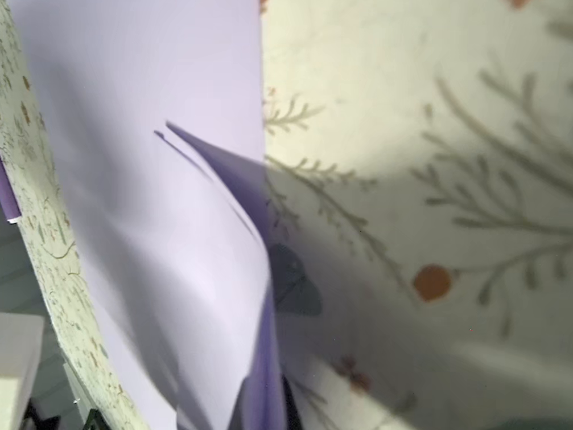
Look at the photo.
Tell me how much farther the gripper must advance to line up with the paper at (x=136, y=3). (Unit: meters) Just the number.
0.06
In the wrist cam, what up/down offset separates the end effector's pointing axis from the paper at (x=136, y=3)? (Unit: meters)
up by 0.08
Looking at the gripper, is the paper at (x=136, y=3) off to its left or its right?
left
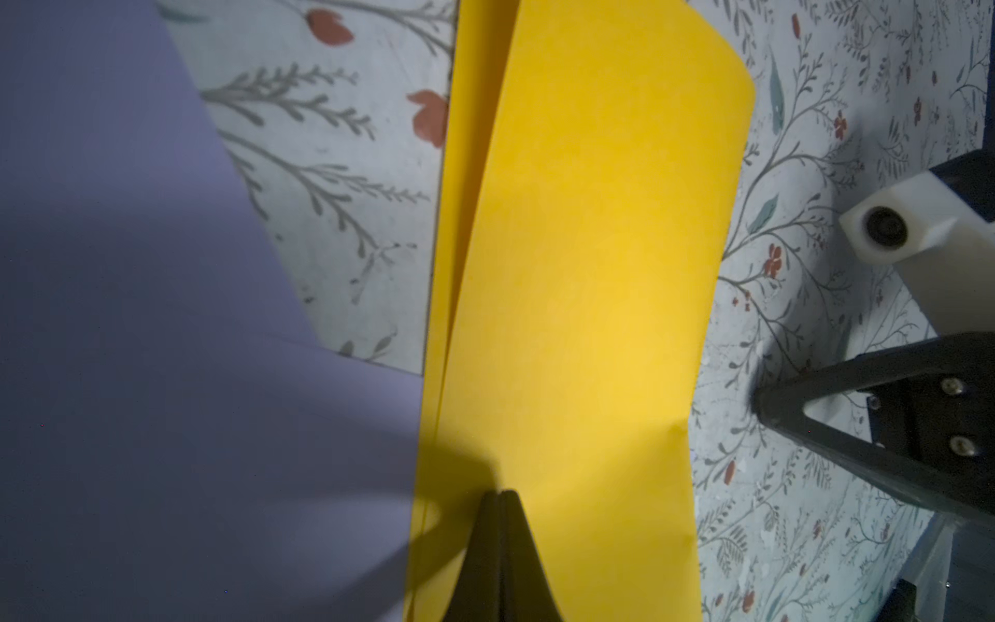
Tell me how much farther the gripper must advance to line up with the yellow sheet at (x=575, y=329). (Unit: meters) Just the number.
0.03
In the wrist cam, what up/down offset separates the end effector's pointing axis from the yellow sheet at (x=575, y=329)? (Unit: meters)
up by 0.04
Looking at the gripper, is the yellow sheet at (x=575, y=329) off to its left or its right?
right
